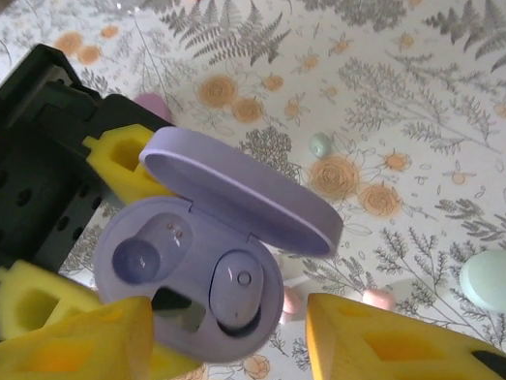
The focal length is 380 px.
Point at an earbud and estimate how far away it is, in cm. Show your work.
Pixel: (236, 291)
Endpoints: (230, 329), (242, 252)
Apparent span = √((242 - 230)² + (329 - 252)²) = 78 px
Physical span ≈ 2.2 cm
Distance from the camera = focal length × physical span / apparent span = 380 × 2.2 / 78 = 10.7 cm
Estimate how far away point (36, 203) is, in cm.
13.6
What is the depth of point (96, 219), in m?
0.35
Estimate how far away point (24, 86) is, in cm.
12.9
